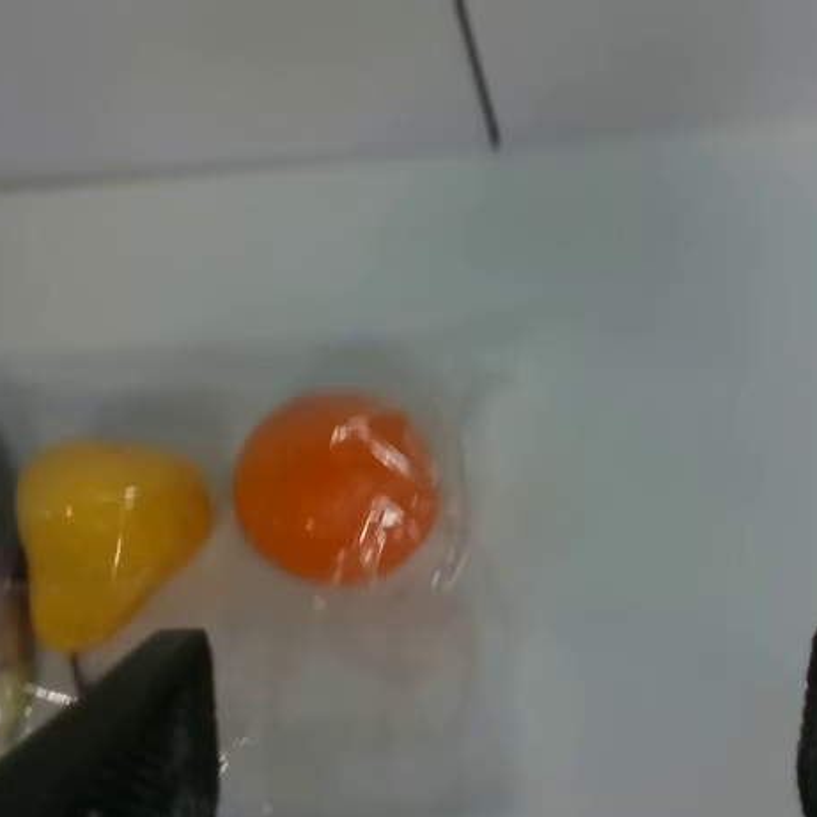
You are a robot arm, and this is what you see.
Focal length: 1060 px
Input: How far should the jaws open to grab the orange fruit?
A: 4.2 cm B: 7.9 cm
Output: B
